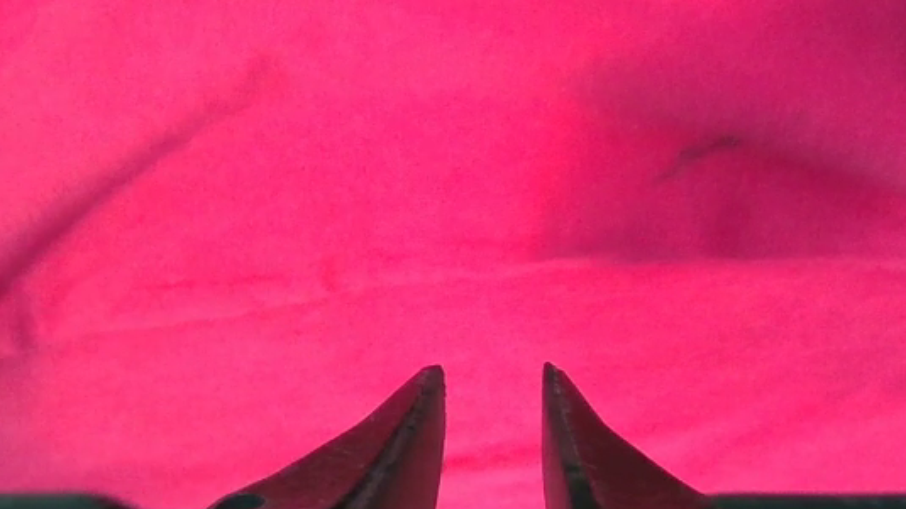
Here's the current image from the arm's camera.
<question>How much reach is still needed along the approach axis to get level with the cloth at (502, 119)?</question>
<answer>Approx. 0.057 metres.</answer>
